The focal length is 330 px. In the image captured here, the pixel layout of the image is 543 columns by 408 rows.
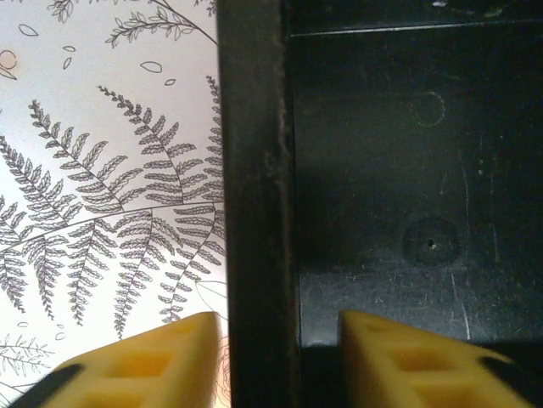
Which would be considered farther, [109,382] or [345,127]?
[345,127]

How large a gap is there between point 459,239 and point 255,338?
93 millimetres

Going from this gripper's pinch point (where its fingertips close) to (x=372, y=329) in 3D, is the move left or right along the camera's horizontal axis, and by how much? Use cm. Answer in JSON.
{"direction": "right", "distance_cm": 2.1}

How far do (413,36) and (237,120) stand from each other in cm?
9.2

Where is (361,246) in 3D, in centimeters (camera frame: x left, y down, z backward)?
(-3.3, 1.6, -12.3)

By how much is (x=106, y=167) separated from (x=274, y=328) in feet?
0.339

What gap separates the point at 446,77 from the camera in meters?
0.117

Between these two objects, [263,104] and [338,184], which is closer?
[263,104]

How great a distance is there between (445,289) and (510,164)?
2.00 inches

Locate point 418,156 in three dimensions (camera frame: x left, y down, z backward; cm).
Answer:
(-5.2, -1.7, -12.0)

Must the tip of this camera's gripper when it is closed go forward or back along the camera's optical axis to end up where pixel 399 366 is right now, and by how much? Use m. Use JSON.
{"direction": "back", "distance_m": 0.029}

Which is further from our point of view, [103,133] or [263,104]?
[103,133]

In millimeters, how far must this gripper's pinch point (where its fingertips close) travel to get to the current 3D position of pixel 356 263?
43

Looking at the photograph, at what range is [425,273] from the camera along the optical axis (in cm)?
12.2

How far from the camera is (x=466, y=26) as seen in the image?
11.7 centimetres

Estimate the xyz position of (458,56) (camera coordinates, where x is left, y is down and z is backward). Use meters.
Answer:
(-0.066, -0.053, -0.117)

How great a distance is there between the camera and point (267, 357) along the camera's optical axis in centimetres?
6.2

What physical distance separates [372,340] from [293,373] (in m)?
0.021

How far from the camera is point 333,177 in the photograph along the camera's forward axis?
0.122 meters

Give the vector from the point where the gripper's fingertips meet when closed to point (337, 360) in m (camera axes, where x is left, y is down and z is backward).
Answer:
(-0.022, 0.024, -0.030)

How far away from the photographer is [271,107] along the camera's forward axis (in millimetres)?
60

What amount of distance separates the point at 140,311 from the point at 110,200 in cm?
4.7

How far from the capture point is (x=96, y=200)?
132 millimetres

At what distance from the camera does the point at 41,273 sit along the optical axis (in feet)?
0.446

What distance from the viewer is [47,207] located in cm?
13.4
